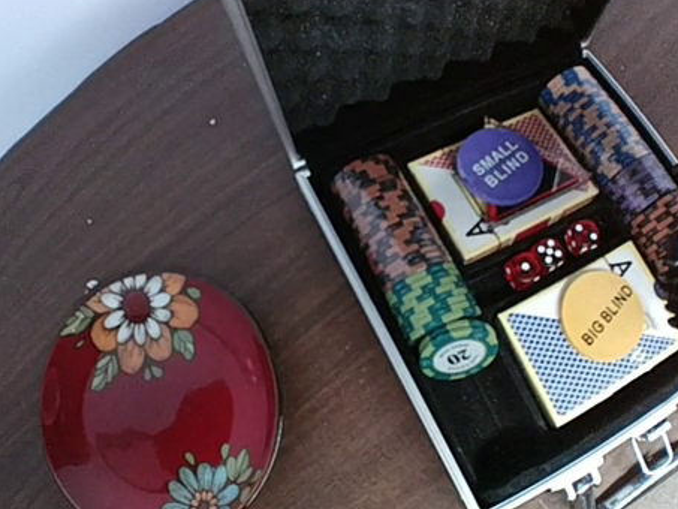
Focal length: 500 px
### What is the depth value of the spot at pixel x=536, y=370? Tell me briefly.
About 0.229 m.

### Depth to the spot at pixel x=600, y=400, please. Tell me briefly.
Around 0.219 m.

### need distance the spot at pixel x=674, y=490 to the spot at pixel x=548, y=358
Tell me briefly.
About 0.116 m apart.

